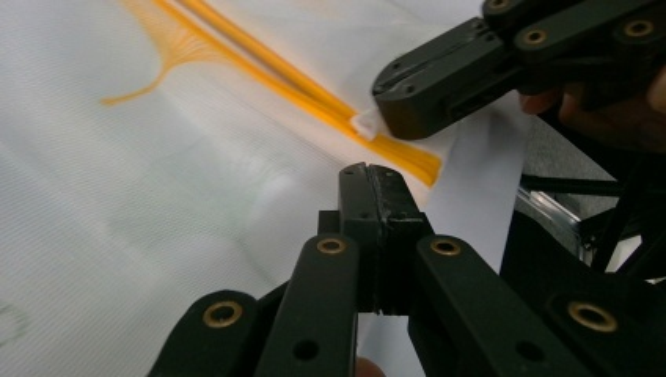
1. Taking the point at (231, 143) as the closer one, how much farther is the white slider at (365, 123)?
approximately 2.1 centimetres
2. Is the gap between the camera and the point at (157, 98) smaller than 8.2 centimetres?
no
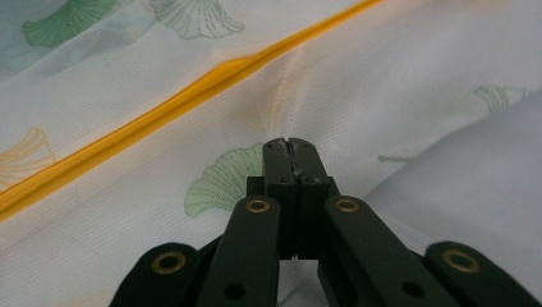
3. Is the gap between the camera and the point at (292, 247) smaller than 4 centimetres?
no
